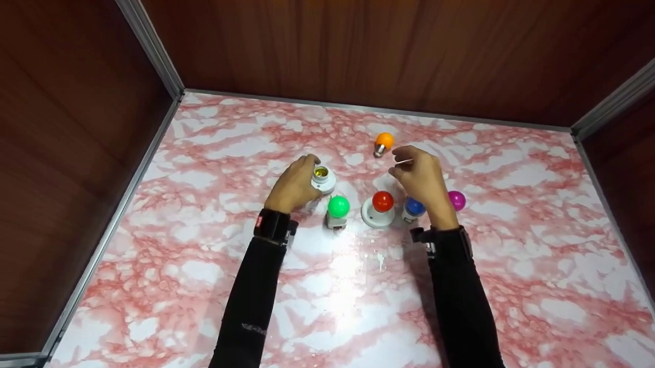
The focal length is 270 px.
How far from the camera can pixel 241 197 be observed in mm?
622

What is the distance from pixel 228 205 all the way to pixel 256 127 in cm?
23.5

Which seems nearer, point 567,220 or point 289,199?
point 289,199

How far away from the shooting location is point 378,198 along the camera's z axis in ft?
1.826

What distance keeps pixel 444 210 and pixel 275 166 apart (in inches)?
15.55

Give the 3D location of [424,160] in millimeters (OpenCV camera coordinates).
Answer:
(183, -47, 481)

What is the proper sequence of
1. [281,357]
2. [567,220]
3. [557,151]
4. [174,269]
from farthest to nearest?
[557,151] > [567,220] > [174,269] > [281,357]

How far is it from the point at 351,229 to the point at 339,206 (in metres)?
0.084

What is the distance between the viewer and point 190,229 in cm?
58.0

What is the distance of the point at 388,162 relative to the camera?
68.4cm

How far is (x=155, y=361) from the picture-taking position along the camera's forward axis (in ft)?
1.515

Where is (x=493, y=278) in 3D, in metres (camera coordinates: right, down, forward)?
(0.352, 0.190, 0.553)

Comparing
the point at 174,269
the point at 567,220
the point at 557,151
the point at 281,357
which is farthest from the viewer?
the point at 557,151

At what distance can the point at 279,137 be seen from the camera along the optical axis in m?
0.711

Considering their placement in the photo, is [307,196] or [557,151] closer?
[307,196]

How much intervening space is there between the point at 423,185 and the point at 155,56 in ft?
2.402

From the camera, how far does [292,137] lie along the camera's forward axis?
28.05 inches

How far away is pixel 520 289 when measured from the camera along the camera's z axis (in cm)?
54.5

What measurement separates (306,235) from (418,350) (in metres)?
0.296

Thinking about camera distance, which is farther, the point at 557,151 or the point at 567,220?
the point at 557,151

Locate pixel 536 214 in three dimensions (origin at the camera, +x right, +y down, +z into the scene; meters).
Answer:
(0.499, 0.066, 0.628)

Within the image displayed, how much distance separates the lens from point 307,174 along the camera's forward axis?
0.534 meters

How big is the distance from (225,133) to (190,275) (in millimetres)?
360
